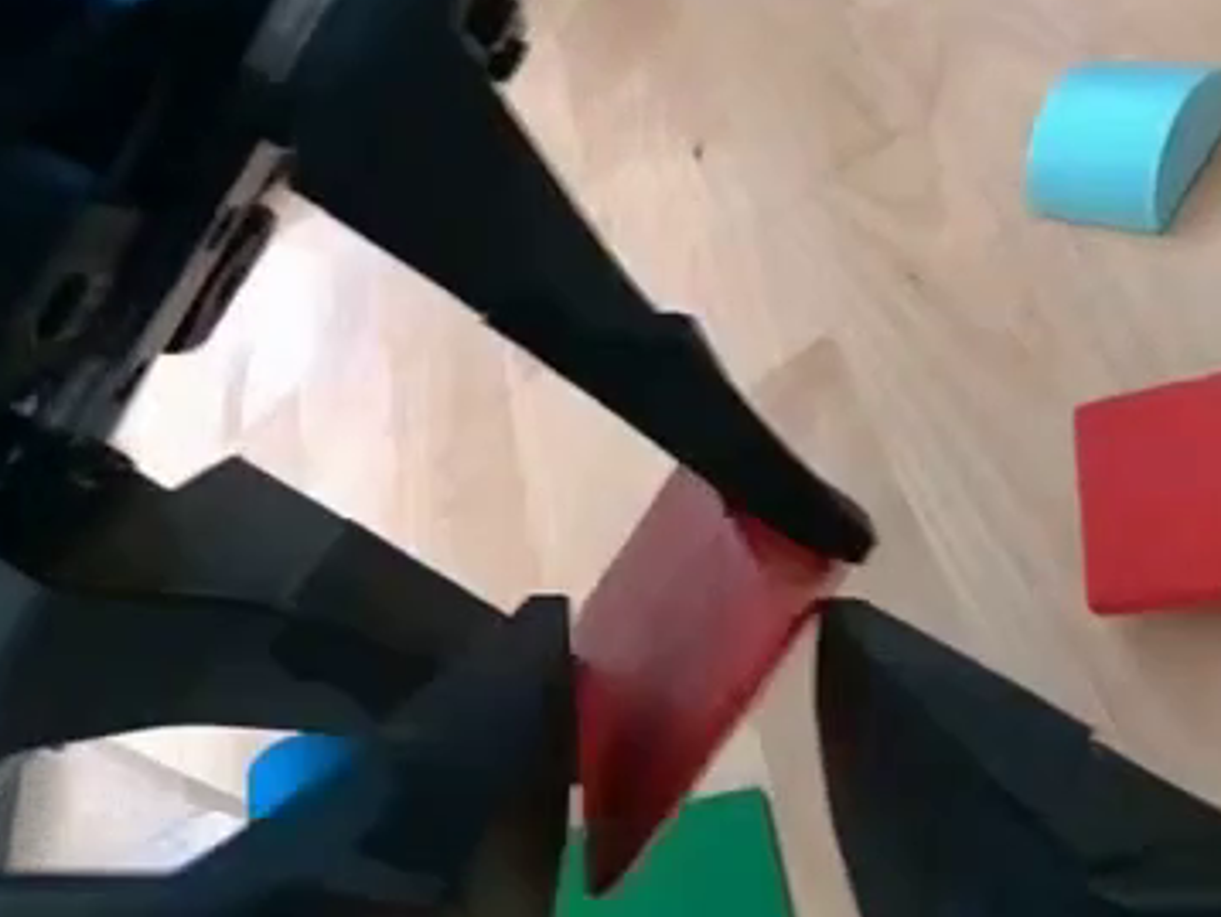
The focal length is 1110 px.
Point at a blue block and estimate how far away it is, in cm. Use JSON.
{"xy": [1137, 114], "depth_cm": 21.5}
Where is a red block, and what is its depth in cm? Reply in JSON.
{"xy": [1192, 536], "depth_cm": 17.1}
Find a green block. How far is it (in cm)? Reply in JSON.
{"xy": [700, 908], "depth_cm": 21.1}
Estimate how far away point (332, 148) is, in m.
0.095
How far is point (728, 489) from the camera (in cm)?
11.9
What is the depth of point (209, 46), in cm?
10.6
